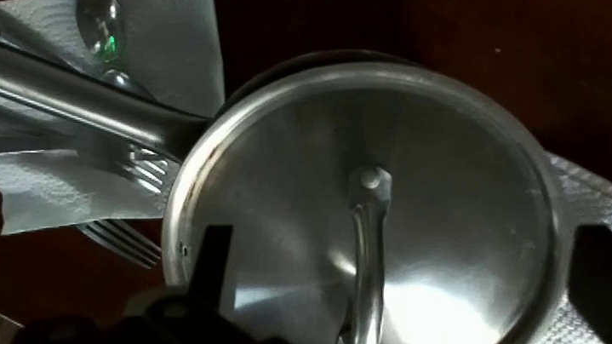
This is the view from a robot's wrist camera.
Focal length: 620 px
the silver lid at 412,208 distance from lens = 0.28 m
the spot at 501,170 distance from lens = 0.28 m
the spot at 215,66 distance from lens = 0.36 m
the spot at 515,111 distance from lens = 0.36 m
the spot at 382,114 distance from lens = 0.27 m
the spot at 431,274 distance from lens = 0.29 m
